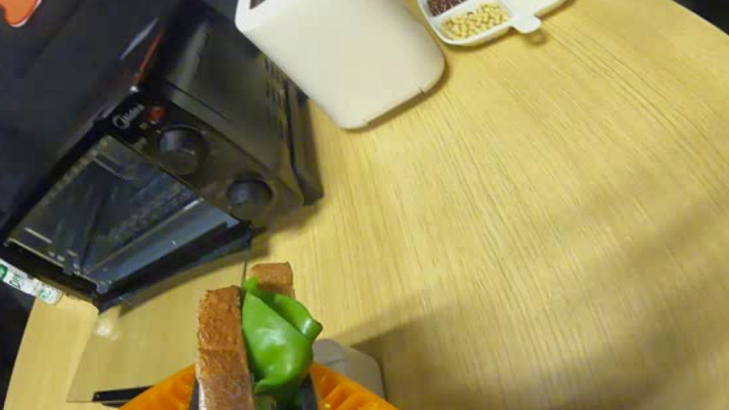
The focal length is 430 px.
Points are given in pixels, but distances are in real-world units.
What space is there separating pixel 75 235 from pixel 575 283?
0.496 meters

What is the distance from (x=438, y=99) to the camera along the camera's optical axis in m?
0.356

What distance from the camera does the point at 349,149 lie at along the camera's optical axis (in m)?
0.385

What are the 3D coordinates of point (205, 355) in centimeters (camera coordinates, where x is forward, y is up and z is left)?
(11.1, -5.1, 4.3)

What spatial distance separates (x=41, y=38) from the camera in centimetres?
58.1

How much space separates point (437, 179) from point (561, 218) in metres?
0.102

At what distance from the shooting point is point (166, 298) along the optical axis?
0.414 meters

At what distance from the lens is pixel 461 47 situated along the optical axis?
0.368 metres

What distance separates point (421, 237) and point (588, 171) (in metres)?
0.127

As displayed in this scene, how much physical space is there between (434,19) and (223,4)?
41.2 cm

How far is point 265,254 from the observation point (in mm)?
372

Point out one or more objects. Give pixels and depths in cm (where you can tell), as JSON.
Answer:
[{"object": "wooden table", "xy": [577, 226], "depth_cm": 24.2}, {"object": "white slot toaster", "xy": [337, 28], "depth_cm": 29.5}, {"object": "black toaster oven", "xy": [182, 159], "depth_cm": 26.8}, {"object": "glass door", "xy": [136, 346]}, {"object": "sandwich", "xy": [225, 377], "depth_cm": 10.7}]

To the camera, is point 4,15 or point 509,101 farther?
point 4,15

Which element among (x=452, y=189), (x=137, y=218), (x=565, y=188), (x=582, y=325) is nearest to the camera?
(x=582, y=325)

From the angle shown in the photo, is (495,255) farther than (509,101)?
No

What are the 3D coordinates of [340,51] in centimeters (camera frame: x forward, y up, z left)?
(31.2, 13.4, 1.4)

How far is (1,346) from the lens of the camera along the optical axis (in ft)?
2.558

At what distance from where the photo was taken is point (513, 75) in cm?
32.3
